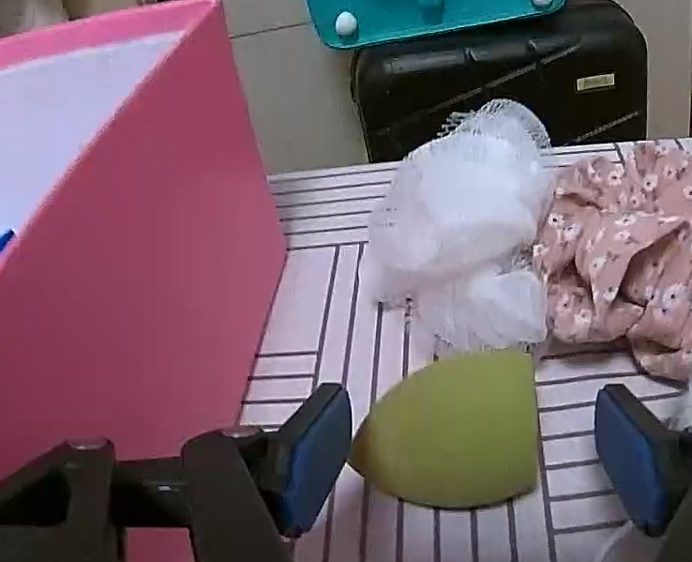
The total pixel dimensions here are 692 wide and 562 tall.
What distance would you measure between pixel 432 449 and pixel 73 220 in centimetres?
10.0

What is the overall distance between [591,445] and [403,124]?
2.138 ft

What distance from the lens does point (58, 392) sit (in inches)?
5.19

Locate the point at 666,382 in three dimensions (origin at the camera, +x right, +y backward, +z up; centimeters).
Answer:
(9.7, -19.7, -3.2)

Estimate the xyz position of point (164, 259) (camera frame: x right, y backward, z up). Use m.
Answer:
(-0.049, -0.182, 0.005)

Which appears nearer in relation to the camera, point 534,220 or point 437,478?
point 437,478

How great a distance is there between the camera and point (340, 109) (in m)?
1.040

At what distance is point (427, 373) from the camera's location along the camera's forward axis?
0.177 meters

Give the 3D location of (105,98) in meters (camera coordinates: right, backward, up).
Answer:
(-0.094, -0.251, 0.067)

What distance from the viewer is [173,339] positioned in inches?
7.30

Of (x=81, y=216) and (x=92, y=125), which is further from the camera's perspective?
(x=92, y=125)

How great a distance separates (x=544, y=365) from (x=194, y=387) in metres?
0.108

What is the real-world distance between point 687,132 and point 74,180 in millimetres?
1086

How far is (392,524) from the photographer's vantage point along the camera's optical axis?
185 mm

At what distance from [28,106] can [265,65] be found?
0.784 m

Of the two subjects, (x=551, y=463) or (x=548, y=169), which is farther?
(x=548, y=169)

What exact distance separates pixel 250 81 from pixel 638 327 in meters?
0.922

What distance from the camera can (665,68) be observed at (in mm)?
949

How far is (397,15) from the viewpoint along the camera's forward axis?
757mm

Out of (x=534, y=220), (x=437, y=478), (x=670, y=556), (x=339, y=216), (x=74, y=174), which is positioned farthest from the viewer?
(x=339, y=216)

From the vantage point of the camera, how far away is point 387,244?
0.682ft

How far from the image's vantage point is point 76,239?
0.464 ft

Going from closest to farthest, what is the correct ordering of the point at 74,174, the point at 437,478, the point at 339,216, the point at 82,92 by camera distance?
the point at 74,174 → the point at 437,478 → the point at 82,92 → the point at 339,216
